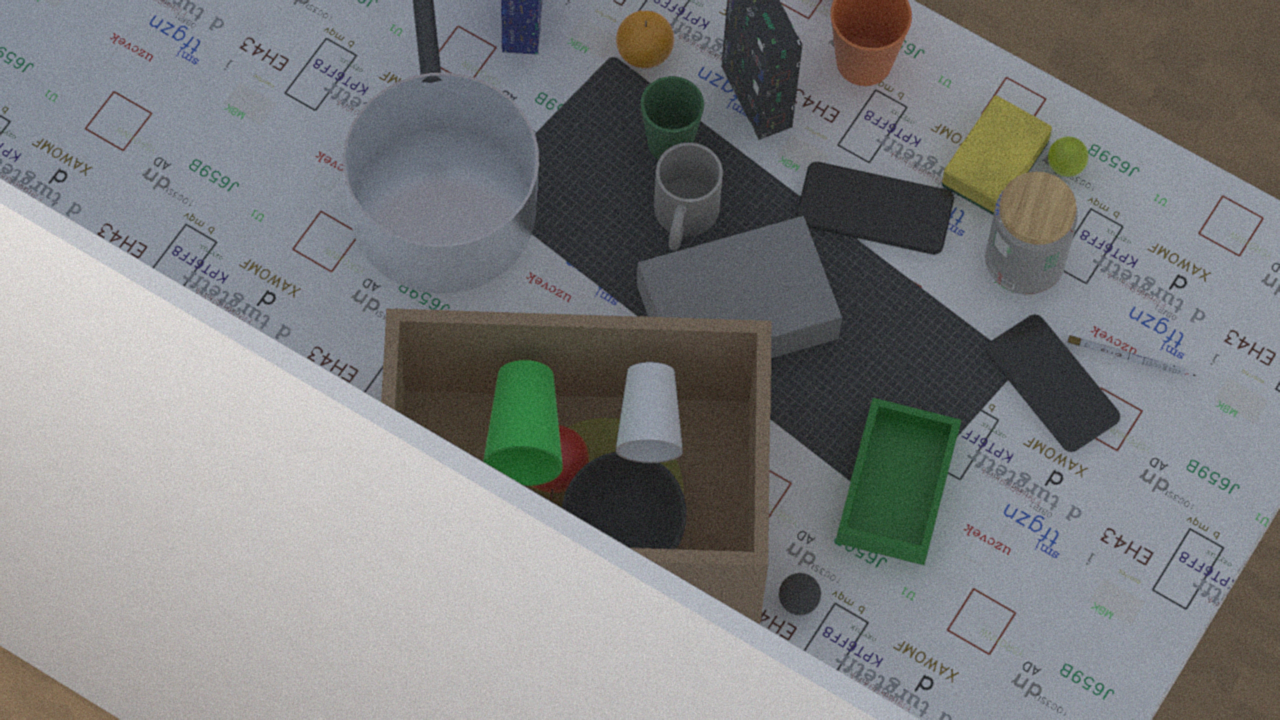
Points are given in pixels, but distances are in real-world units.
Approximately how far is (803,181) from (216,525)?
2.383ft

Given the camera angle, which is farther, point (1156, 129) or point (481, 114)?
point (1156, 129)

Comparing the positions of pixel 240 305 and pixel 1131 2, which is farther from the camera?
pixel 1131 2

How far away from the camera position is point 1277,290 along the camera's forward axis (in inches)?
167.49

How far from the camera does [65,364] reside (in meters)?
3.914

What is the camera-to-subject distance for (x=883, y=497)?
4.143m

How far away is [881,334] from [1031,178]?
0.226 m

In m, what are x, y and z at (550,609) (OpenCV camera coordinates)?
(-0.081, 0.226, 3.700)

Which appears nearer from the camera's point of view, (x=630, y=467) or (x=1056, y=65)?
(x=630, y=467)

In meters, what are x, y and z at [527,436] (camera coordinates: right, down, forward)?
(-0.110, 0.075, 3.997)

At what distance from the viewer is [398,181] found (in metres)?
4.278

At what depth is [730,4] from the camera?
421.1 cm

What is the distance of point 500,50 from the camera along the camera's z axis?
4351mm

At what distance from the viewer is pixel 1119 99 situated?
5309mm

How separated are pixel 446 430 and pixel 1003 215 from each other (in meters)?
0.606

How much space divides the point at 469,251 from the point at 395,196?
0.530 feet

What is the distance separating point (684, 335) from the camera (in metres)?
4.042

